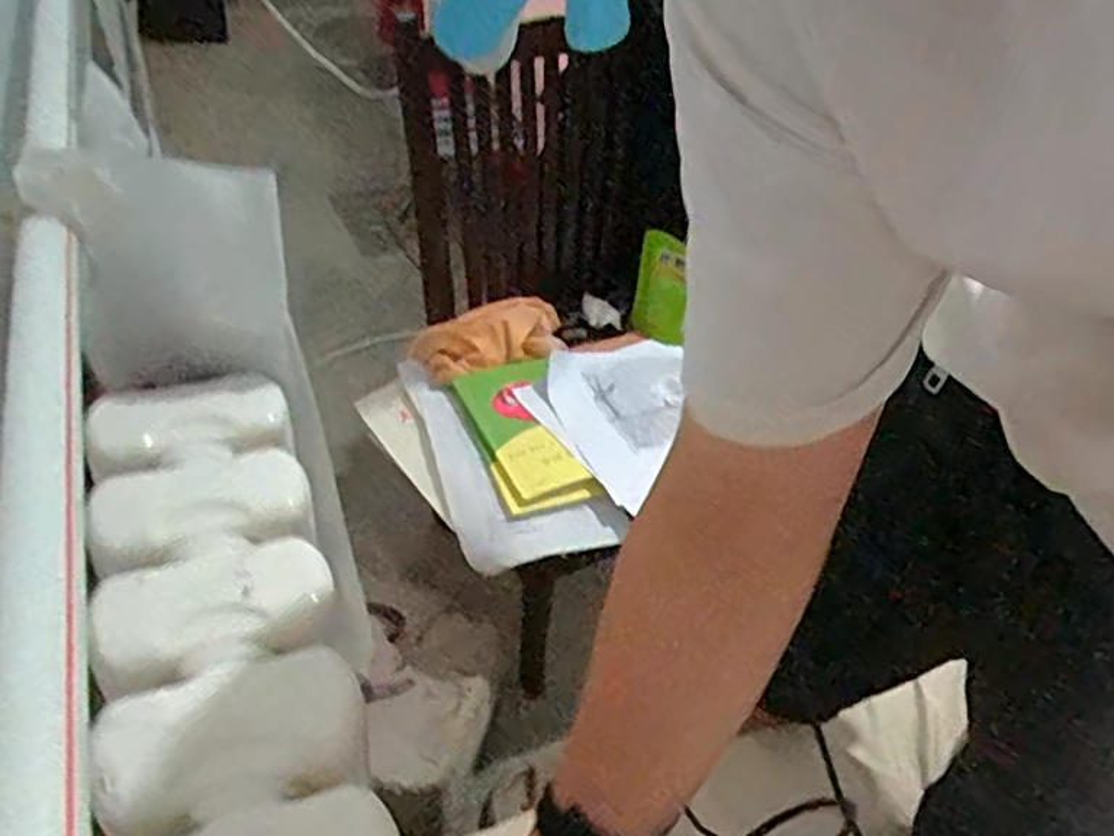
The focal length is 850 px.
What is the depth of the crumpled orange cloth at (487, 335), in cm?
121.7
